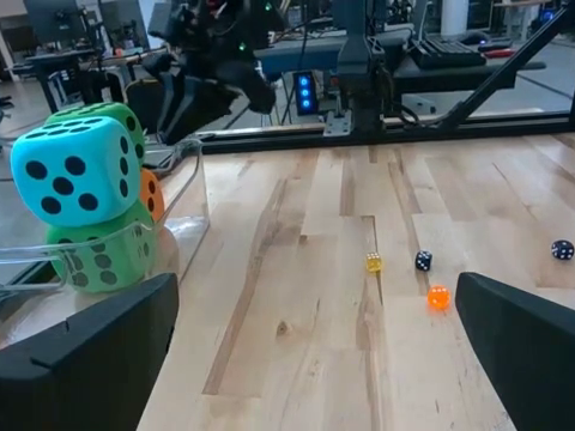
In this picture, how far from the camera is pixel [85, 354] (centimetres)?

Depth: 6.4 cm.

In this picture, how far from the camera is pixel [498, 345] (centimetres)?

Depth: 9.0 cm.

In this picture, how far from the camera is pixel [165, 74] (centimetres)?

Depth: 44.2 cm.

